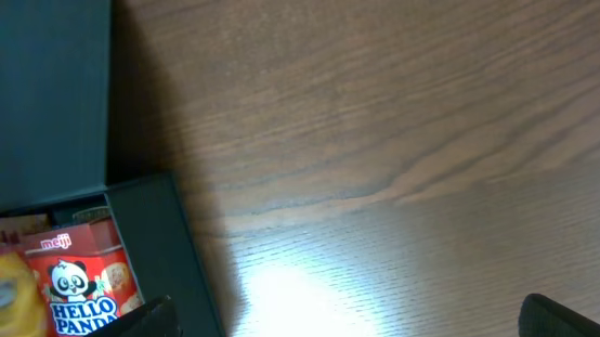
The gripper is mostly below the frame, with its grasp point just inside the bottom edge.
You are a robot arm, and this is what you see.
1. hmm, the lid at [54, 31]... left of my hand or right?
left
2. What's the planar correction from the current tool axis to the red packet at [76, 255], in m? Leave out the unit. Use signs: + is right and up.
[-0.184, -0.067]
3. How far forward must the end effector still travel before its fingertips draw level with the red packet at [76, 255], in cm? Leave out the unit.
12.7
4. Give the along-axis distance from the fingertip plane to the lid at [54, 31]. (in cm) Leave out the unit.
22.4
